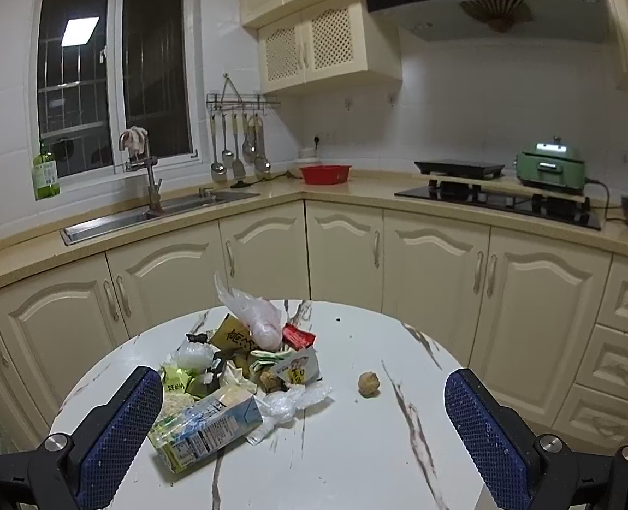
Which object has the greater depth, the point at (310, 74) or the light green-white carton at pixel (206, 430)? The point at (310, 74) is deeper.
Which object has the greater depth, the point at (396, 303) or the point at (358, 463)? The point at (396, 303) is deeper.
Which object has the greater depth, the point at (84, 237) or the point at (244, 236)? The point at (244, 236) is deeper.
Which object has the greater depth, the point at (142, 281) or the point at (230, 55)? The point at (230, 55) is deeper.
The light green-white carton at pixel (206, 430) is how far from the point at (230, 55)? My estimate is 194.3cm.
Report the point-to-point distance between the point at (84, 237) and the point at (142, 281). Looks like 26.5cm.
